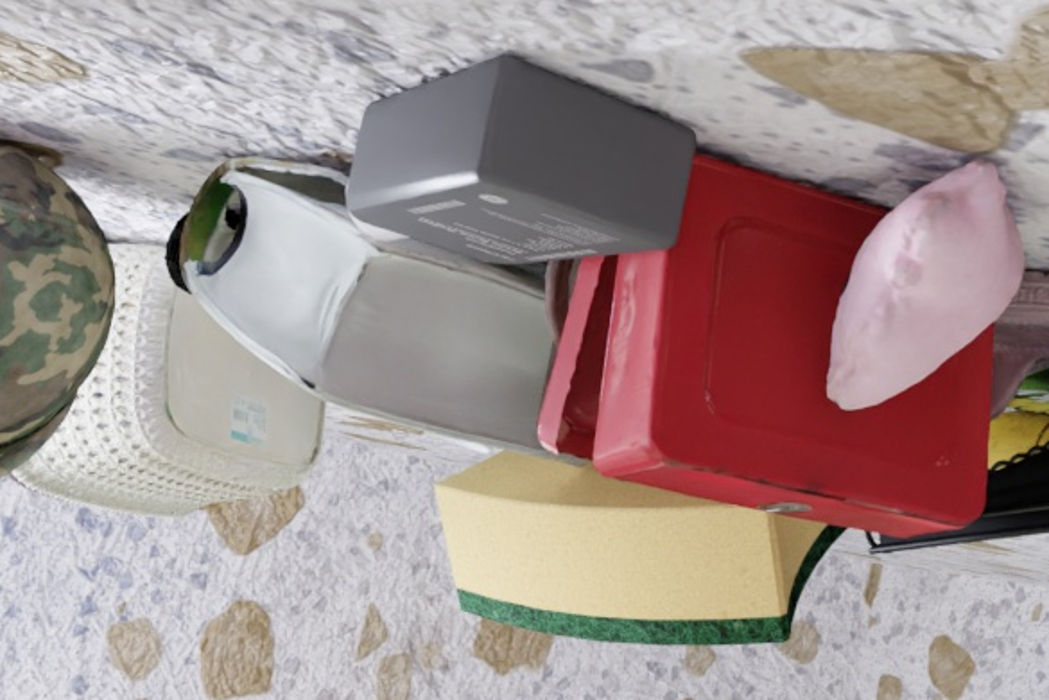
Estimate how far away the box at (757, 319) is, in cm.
65.9
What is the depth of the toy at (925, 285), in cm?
59.1
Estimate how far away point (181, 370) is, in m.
1.080
